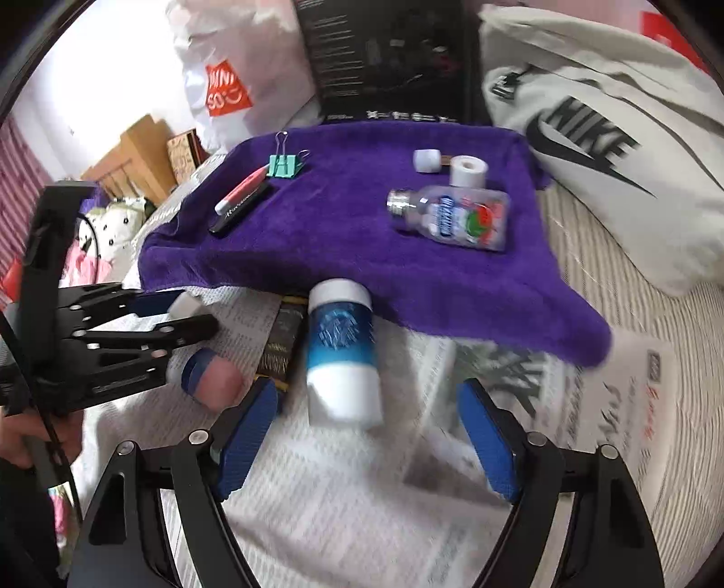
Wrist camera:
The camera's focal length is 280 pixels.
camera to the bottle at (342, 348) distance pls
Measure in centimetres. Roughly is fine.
Roughly 13 cm from the viewpoint.
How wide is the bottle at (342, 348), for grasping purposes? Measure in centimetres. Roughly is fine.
About 3 cm, judging by the image.
